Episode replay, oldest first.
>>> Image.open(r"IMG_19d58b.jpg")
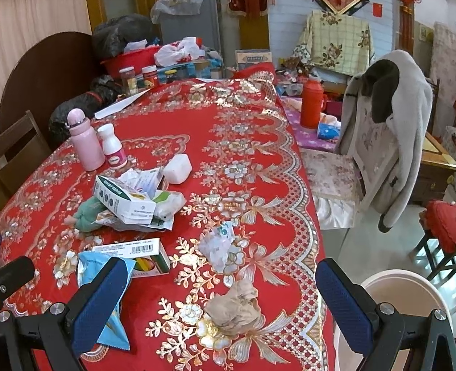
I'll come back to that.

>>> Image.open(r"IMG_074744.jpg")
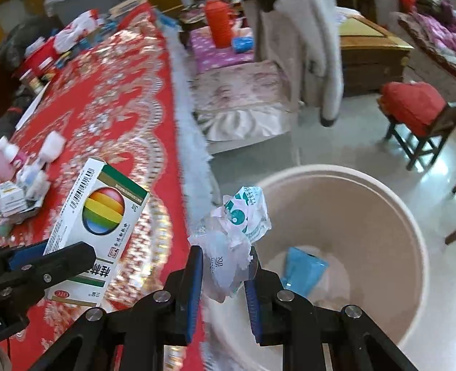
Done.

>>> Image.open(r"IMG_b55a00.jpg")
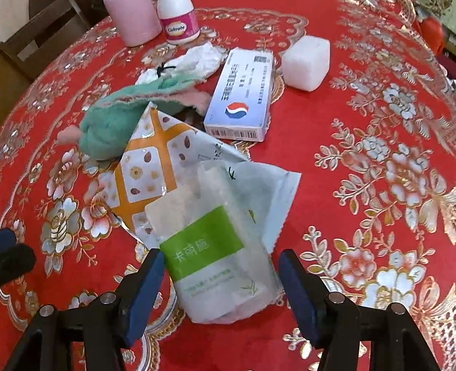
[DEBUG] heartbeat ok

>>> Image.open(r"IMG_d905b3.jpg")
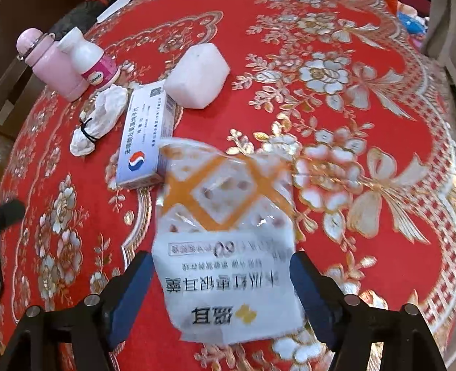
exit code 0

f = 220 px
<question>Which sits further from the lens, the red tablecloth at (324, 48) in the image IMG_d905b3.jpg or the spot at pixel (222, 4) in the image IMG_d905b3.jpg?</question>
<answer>The spot at pixel (222, 4) in the image IMG_d905b3.jpg is the farther one.</answer>
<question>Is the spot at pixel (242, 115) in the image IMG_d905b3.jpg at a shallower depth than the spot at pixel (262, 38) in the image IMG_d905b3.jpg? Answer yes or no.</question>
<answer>yes</answer>
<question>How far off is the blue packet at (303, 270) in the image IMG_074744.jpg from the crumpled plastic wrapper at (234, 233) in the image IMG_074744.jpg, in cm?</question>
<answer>About 37.0 cm apart.</answer>
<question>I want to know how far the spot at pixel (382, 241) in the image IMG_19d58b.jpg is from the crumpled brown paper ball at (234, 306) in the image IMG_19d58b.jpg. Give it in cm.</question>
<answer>132.9 cm</answer>
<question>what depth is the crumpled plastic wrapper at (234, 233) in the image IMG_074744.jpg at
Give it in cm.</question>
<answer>Its depth is about 10.5 cm.</answer>
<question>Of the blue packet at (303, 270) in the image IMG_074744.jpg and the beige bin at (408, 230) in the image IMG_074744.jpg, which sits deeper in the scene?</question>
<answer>The more distant is the blue packet.</answer>
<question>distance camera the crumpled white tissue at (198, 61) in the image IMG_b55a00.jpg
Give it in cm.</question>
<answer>I'd say 20.0 cm.</answer>
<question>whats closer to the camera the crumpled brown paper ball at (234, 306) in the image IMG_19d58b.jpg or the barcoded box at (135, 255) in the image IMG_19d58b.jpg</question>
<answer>The crumpled brown paper ball is closest.</answer>
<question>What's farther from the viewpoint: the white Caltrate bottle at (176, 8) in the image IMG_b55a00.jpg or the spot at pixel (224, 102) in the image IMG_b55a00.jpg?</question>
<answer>It would be the white Caltrate bottle at (176, 8) in the image IMG_b55a00.jpg.</answer>
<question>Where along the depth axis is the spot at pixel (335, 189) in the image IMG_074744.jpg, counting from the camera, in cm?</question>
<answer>27.4 cm, roughly.</answer>
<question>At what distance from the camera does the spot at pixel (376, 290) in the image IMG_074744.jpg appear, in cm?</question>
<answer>Approximately 26.9 cm.</answer>
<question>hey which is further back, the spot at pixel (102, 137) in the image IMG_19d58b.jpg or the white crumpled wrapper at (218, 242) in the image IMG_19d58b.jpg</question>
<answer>That's the spot at pixel (102, 137) in the image IMG_19d58b.jpg.</answer>
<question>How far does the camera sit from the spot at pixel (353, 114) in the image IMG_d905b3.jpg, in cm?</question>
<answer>Close to 15.5 cm.</answer>
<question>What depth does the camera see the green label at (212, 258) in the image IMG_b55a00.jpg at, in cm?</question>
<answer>Roughly 10.4 cm.</answer>
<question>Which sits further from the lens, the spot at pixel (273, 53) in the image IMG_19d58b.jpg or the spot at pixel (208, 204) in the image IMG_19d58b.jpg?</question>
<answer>That would be the spot at pixel (273, 53) in the image IMG_19d58b.jpg.</answer>
